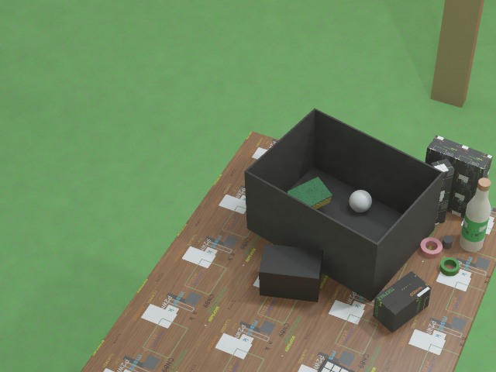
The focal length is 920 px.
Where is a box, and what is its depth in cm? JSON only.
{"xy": [291, 273], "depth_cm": 224.8}
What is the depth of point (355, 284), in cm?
229.8
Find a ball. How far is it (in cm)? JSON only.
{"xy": [360, 201], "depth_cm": 246.0}
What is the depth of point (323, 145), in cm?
254.0
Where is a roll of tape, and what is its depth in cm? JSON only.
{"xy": [449, 271], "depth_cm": 233.4}
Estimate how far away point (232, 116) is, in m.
4.115
